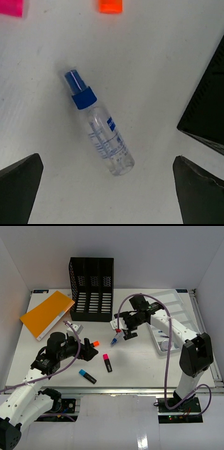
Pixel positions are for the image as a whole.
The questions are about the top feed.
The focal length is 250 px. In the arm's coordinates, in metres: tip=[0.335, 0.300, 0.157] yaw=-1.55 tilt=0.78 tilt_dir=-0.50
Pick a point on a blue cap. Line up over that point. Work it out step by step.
Blue cap: at (84, 98)
Spot straight below the gripper: (56, 123)
Offset right in the picture ≈ 0.025 m
Offset up in the picture ≈ 0.028 m
Picture right, in the arm's axes = (cos(yaw), sin(yaw)) = (cos(-1.55), sin(-1.55)) = (0.021, -1.000)
Picture up, in the arm's axes = (-sin(yaw), cos(yaw)) = (1.000, 0.021)
Move = offset right × picture right + offset up × picture up = 0.025 × (0.021, -1.000) + 0.028 × (1.000, 0.021) = (0.029, -0.024) m
Target = tip + move = (0.335, 0.300) + (0.029, -0.024) = (0.364, 0.276) m
Distance to move = √(0.029² + (-0.024)²) = 0.038 m
Lined up before moving (within 0.02 m)? 0.038 ≥ 0.02, so no
